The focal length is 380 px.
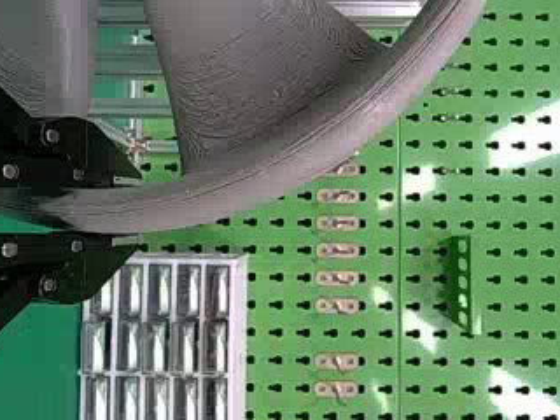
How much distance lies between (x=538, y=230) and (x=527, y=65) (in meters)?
0.308

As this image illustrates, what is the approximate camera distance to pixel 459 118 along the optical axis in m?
0.689

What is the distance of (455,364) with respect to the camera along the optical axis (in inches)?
26.27

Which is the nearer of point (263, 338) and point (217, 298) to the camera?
point (217, 298)

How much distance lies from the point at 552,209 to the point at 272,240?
52.0 centimetres

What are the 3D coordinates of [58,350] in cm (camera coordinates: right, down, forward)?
(-29.0, 18.5, 49.8)

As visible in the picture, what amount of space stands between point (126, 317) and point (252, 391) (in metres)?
0.281

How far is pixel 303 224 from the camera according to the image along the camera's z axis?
70.2 centimetres

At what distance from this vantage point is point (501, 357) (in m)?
0.665

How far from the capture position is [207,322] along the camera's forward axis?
0.534 meters

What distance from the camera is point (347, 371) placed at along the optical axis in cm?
67.4

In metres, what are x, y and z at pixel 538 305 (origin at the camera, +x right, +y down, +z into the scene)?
(0.472, 0.175, 0.667)

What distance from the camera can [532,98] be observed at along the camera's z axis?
685 millimetres

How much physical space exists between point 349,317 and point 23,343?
485 mm

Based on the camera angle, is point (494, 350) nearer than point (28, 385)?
No

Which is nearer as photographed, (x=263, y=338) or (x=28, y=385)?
(x=28, y=385)

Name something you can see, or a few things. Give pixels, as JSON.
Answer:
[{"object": "wheel", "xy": [270, 175]}]

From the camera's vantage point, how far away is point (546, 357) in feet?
2.171
